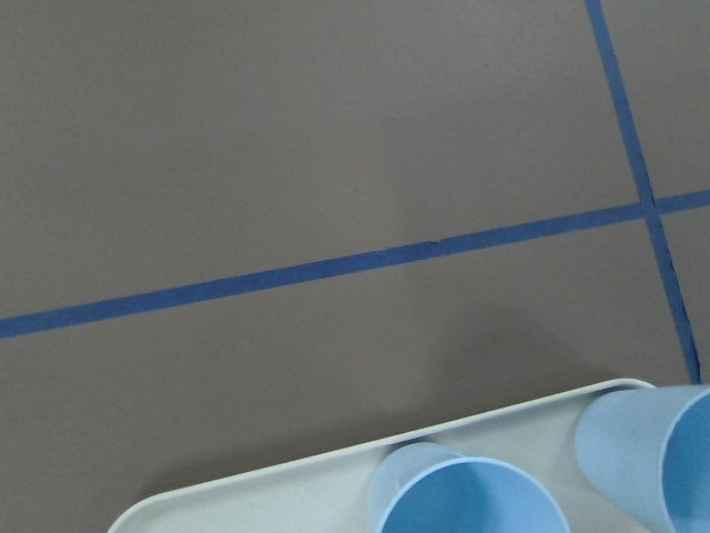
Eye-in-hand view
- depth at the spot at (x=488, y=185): 0.299 meters.
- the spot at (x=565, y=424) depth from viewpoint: 0.280 meters.
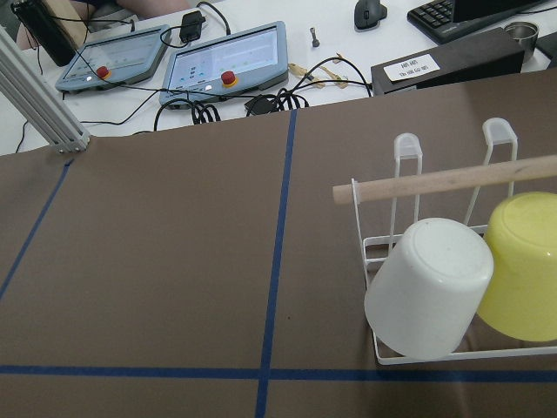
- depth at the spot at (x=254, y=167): 0.576 meters.
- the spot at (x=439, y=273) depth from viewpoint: 0.240 meters.
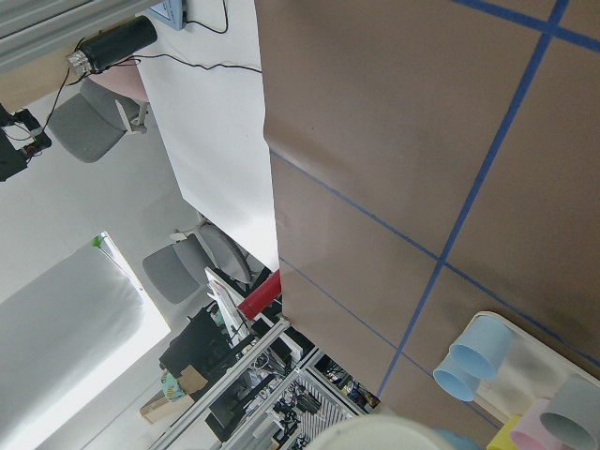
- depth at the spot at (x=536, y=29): 0.403 meters.
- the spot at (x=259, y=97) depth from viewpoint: 0.975 meters.
